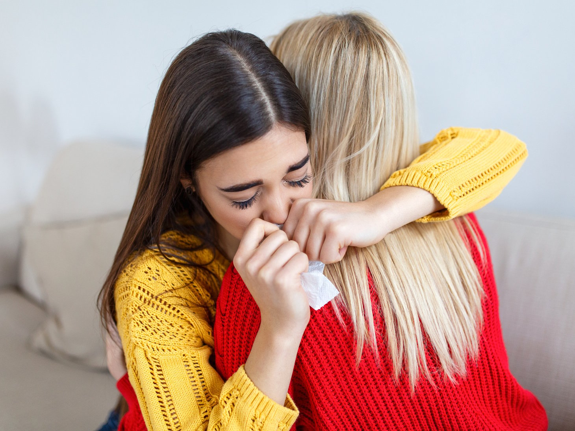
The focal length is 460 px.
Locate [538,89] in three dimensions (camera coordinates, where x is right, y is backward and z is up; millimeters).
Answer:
(647, -1208, 325)

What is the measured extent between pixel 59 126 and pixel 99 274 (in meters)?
1.24

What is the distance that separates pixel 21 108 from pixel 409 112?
8.33ft

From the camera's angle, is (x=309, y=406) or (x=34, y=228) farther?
(x=34, y=228)

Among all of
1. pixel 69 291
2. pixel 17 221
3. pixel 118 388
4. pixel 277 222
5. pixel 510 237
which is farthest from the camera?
pixel 17 221

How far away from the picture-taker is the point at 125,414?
106cm

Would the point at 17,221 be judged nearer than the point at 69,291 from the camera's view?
No

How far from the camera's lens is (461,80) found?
1299mm

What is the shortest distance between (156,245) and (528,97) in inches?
39.9

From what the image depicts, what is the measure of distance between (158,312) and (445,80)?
101 centimetres

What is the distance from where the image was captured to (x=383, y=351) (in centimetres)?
75

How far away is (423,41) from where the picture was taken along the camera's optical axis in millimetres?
1318

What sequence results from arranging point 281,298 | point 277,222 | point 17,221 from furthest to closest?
point 17,221 → point 277,222 → point 281,298

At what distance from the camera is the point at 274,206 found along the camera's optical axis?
0.81m

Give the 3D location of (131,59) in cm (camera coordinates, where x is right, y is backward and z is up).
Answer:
(-68, -201, 68)

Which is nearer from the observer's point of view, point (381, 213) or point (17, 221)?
point (381, 213)

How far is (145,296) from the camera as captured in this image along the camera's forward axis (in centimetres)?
85

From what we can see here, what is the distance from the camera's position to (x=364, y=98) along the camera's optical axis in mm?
853

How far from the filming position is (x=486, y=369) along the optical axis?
2.88 ft

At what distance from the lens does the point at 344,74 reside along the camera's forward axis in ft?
2.79

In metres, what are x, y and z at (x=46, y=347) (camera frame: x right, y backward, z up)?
(-0.92, -1.75, -0.50)

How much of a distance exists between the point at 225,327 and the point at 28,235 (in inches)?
56.9

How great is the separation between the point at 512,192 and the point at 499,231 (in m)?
0.18
